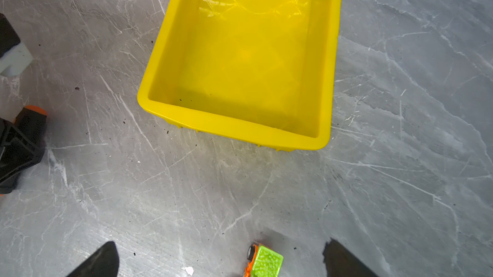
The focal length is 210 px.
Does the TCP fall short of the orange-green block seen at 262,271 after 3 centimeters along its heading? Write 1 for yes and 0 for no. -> 1
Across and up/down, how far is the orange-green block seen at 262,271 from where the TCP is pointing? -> Right: 3.7 centimeters and down: 11.4 centimeters.
